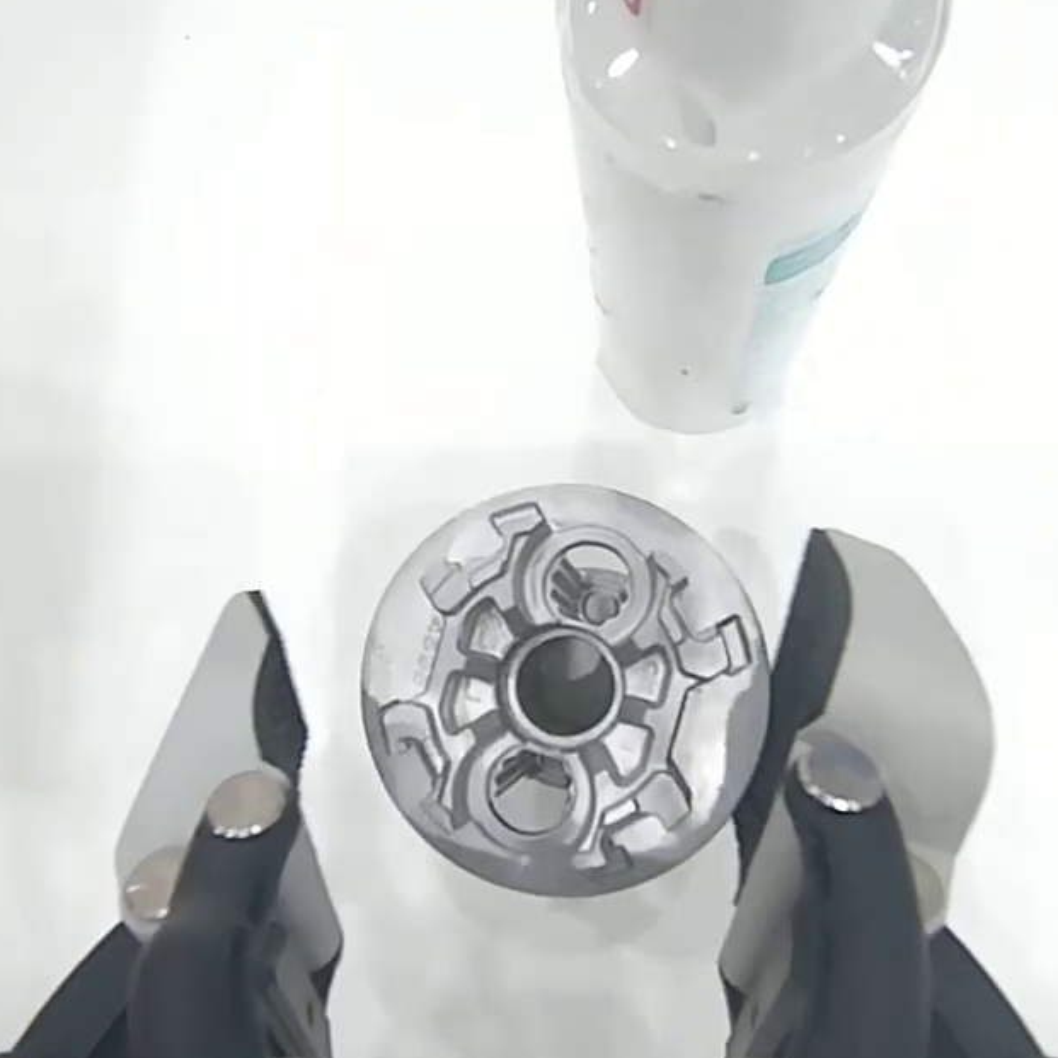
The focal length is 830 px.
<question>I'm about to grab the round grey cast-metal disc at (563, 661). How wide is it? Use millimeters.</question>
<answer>About 56 mm.</answer>
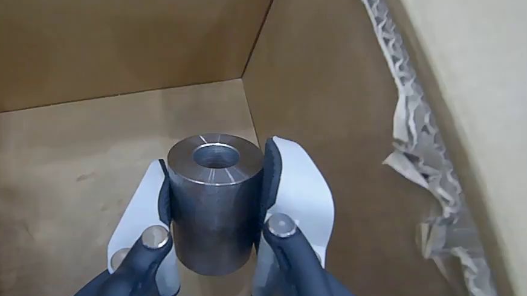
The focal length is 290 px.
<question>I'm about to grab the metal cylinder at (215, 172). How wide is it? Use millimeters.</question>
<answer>About 32 mm.</answer>
